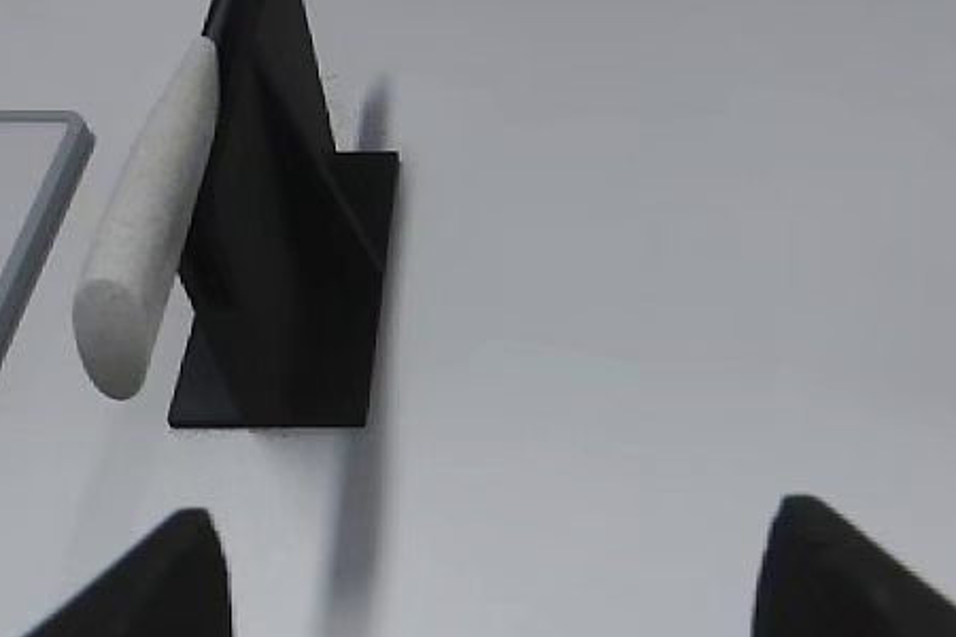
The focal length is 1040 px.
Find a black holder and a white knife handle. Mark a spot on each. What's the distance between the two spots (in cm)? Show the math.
Black holder: pixel (287, 238), depth ≈ 40.8 cm
White knife handle: pixel (143, 232), depth ≈ 27.3 cm
Offset in the image plane ≈ 1.8 cm
Depth offset = 40.8 - 27.3 = 13.5 cm
Total distance = √(offset in the image plane² + depth offset²) = √(1.8² + 13.5²) = 13.6 cm
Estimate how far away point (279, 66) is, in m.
0.392
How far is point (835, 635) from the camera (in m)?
0.096
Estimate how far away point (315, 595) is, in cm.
36.7
